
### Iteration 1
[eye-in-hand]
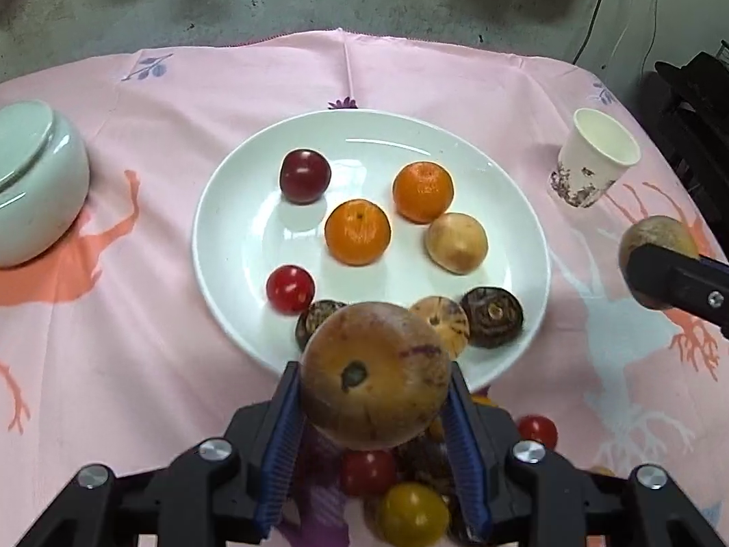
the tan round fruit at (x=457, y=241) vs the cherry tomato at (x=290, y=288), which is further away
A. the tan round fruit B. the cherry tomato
A.

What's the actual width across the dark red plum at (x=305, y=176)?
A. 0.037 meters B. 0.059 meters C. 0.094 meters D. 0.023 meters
A.


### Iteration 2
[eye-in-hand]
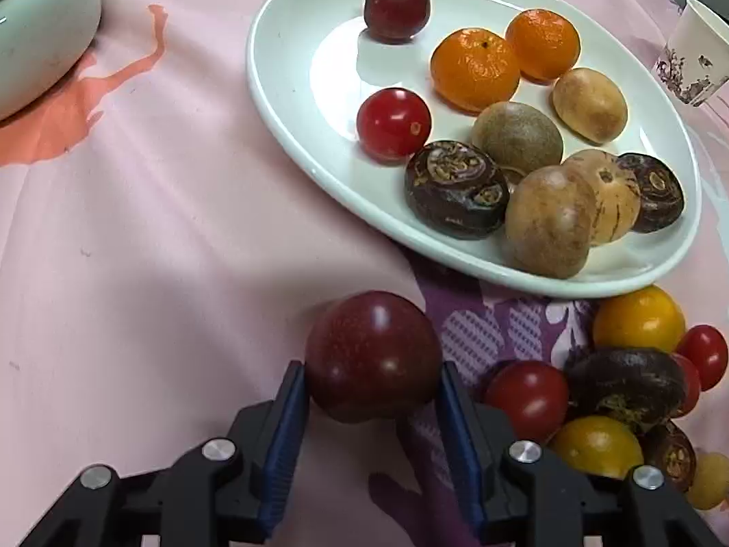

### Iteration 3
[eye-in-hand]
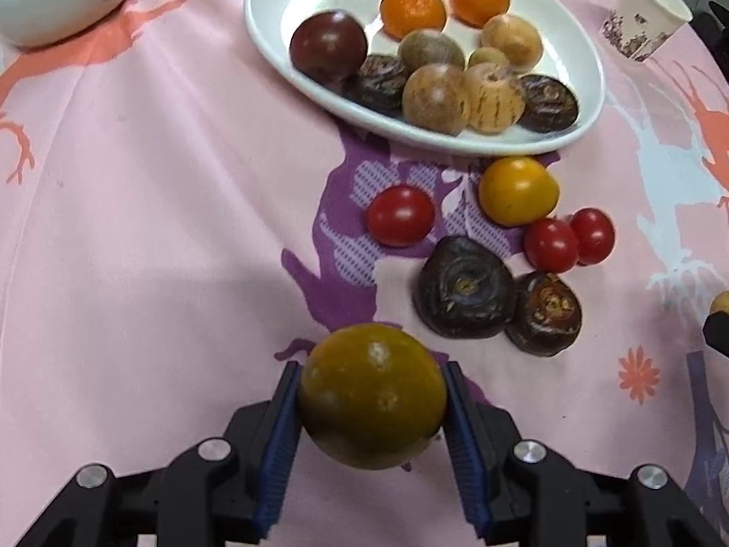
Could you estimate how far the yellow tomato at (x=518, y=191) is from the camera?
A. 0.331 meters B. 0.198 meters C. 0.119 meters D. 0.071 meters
B.


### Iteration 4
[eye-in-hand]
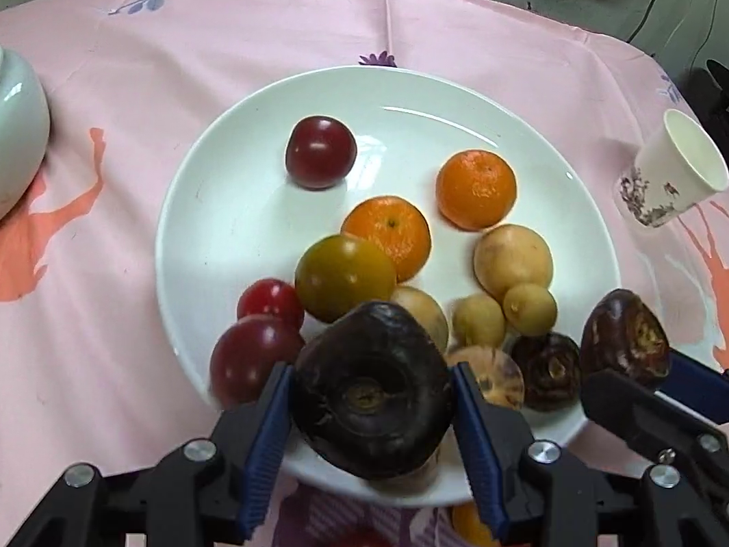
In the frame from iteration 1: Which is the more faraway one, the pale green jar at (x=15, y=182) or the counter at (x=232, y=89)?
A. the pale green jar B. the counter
B.

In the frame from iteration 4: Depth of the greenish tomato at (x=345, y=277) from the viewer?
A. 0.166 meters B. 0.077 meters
A.

